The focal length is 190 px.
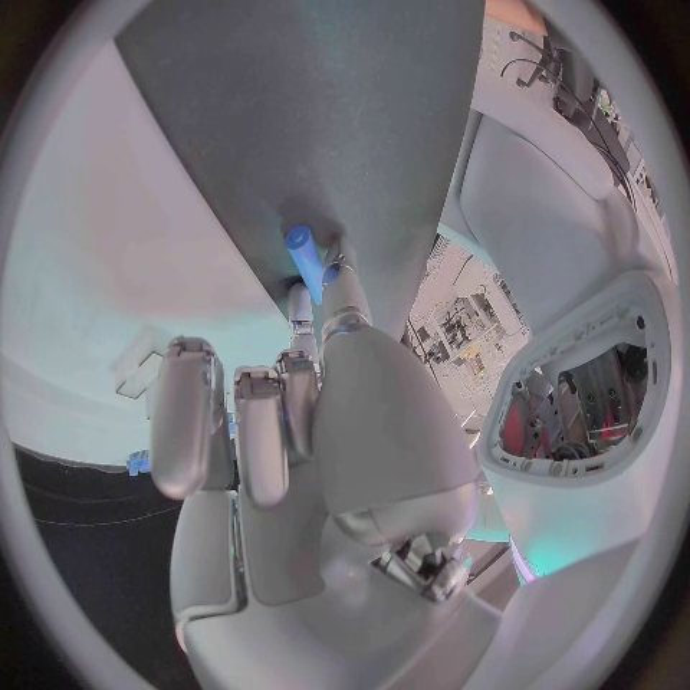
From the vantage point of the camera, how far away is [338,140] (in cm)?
6.7

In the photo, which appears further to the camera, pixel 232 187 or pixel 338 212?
pixel 338 212

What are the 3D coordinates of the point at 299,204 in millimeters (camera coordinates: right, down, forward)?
(-19, -54, 84)

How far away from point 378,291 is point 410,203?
0.079 m

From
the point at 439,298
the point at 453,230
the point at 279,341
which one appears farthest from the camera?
the point at 439,298

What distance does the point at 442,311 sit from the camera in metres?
2.573

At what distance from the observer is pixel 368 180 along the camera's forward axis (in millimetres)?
90

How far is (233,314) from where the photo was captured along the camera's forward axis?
0.113m

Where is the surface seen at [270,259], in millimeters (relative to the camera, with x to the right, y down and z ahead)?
(-37, -37, 100)

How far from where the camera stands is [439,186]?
111 millimetres

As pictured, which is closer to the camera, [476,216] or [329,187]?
[329,187]

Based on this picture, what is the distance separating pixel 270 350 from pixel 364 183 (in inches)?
5.06

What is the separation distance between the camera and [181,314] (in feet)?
0.293

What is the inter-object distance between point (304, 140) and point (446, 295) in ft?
8.955

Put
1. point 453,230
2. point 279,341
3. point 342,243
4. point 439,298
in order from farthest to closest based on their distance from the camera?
point 439,298 > point 453,230 > point 279,341 > point 342,243

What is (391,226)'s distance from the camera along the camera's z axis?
0.124 meters

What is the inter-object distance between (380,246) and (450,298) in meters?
2.728

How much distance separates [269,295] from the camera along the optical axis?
119 mm

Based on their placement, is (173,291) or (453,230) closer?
(173,291)

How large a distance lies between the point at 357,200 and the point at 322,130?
40 millimetres

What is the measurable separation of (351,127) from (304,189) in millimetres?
32

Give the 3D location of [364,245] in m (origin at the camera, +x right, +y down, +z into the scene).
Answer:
(0.018, -0.055, 0.127)

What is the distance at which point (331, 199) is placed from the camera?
0.294ft
